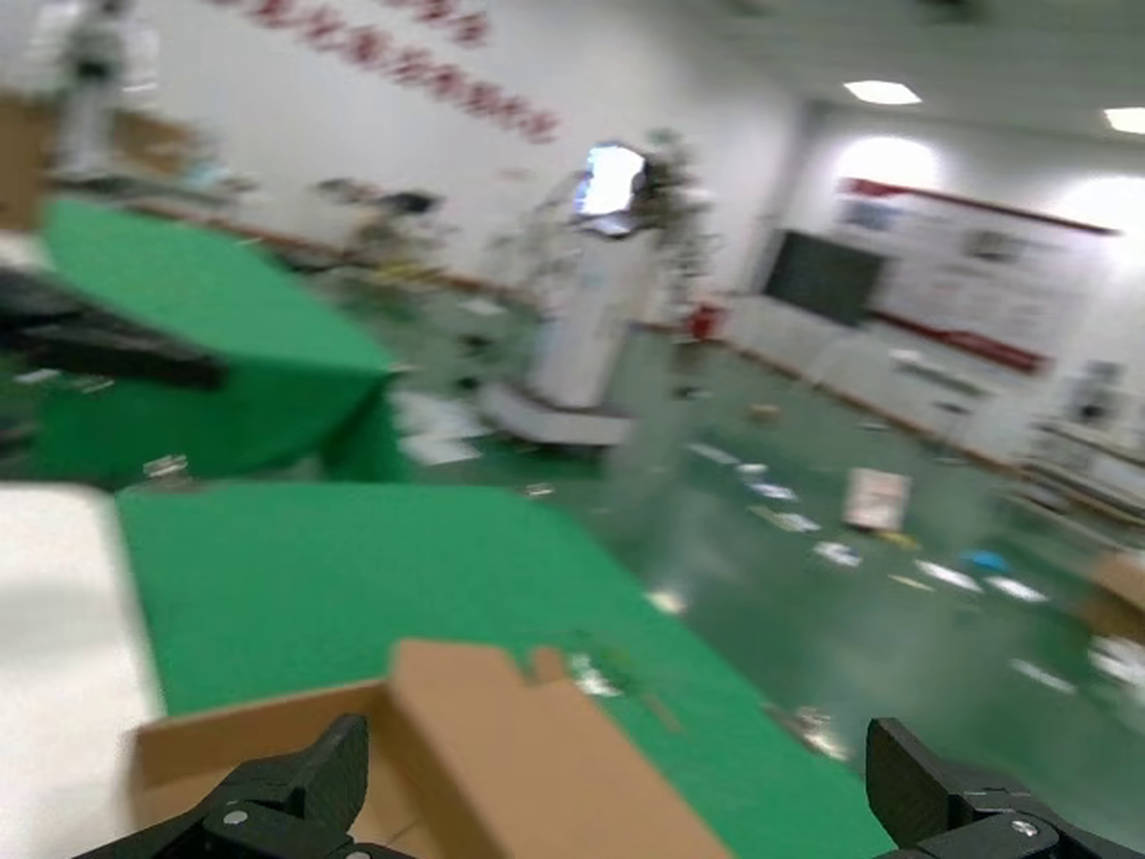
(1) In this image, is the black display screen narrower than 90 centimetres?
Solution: yep
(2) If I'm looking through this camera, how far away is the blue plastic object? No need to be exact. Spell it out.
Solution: four hundred eleven centimetres
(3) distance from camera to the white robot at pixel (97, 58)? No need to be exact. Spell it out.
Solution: three hundred seventy-one centimetres
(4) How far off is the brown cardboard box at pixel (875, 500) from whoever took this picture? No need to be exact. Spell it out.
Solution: four hundred ten centimetres
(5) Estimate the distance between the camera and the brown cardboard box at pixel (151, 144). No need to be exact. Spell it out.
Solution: three hundred ninety-seven centimetres
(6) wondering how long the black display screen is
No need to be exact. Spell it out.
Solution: one hundred centimetres
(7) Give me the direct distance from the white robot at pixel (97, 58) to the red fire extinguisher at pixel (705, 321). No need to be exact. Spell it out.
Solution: five hundred eighty-nine centimetres
